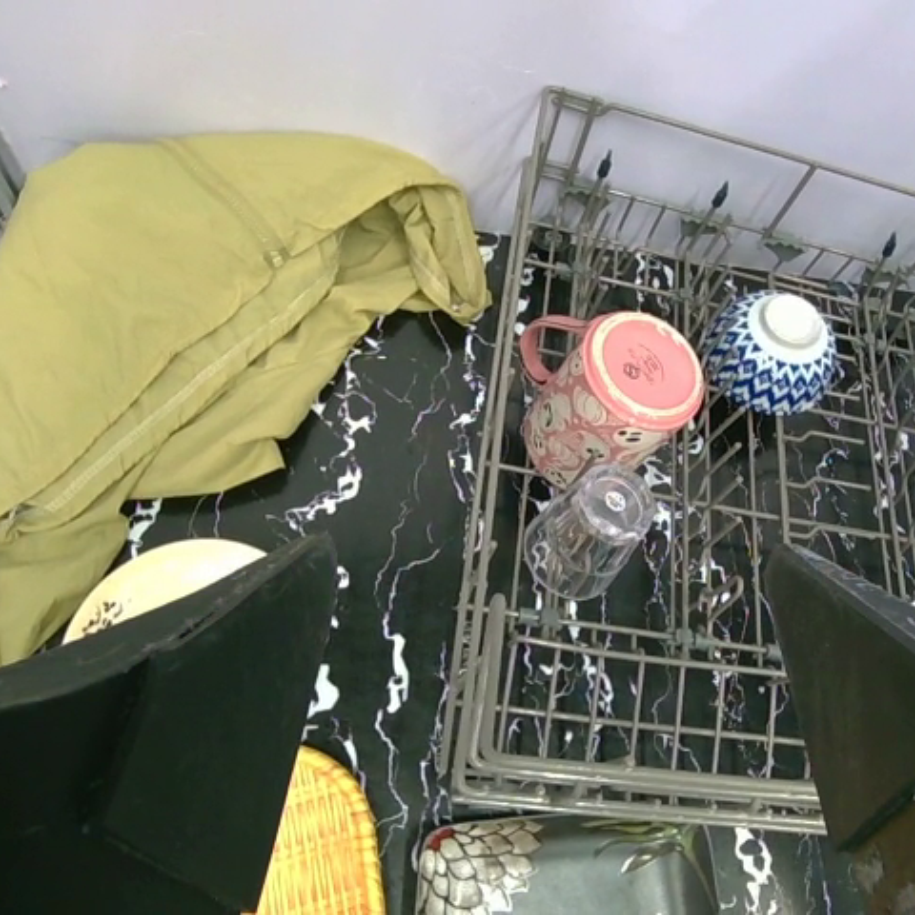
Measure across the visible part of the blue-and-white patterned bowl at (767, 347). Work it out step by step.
Actual span ~ 9.9 cm
Edge pixels: (768, 292), (768, 412)
Span in pixels = 412 - 292 = 120 px
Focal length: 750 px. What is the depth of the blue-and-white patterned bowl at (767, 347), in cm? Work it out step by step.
Distance = focal length * actual span / span in pixels = 750 * 9.9 / 120 = 61.9 cm
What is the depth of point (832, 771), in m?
0.116
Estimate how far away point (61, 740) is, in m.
0.067
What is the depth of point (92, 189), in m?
0.517
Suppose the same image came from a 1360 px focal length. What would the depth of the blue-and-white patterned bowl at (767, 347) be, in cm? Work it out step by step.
Distance = focal length * actual span / span in pixels = 1360 * 9.9 / 120 = 112.2 cm
